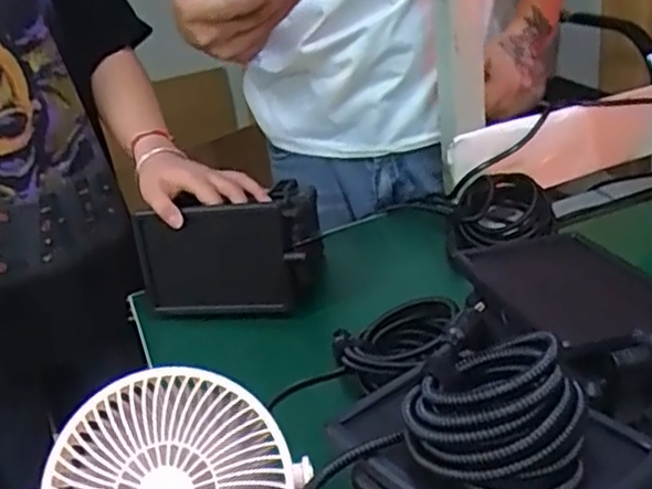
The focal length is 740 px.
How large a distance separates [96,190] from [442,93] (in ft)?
1.438

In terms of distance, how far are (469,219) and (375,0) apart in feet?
0.914

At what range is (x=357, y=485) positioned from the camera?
1.528ft

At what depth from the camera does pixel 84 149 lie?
900mm

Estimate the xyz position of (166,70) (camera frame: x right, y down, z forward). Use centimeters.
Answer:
(-42.6, -46.6, 196.7)

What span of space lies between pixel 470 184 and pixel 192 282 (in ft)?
1.118

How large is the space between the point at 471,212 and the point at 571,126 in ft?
0.571

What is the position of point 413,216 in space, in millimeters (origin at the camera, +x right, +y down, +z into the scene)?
(109, -34, 912)

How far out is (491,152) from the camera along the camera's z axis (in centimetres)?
85.9

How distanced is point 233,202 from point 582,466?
484mm

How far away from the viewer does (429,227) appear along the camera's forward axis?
2.887ft

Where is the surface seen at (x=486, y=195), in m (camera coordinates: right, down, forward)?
(0.182, -0.055, 0.831)

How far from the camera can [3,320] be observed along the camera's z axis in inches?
33.12

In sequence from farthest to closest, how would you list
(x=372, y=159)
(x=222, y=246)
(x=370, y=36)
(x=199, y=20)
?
(x=372, y=159) → (x=370, y=36) → (x=222, y=246) → (x=199, y=20)

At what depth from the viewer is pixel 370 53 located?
860mm

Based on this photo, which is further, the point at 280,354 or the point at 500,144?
the point at 500,144

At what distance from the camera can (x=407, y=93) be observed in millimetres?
907

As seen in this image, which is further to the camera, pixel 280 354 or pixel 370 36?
pixel 370 36

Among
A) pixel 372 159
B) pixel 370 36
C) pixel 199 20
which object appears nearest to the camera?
pixel 199 20

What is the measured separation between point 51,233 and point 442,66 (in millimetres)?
497

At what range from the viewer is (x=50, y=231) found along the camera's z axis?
2.853ft

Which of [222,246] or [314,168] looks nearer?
[222,246]

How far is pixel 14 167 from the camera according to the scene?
2.719 ft
